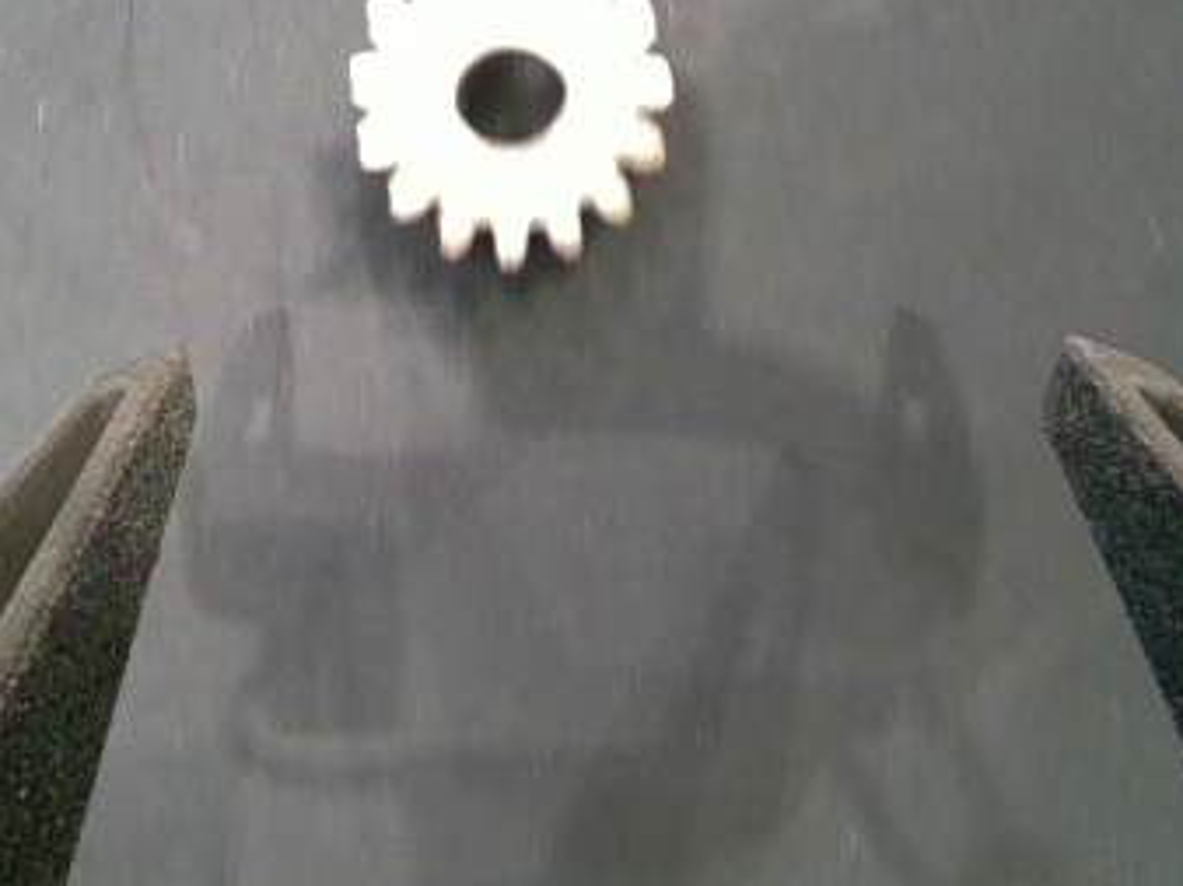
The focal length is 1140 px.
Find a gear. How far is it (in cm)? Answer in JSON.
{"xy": [537, 61], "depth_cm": 15.7}
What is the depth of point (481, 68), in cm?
15.6
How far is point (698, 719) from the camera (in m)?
0.198
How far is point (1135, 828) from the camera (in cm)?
20.1
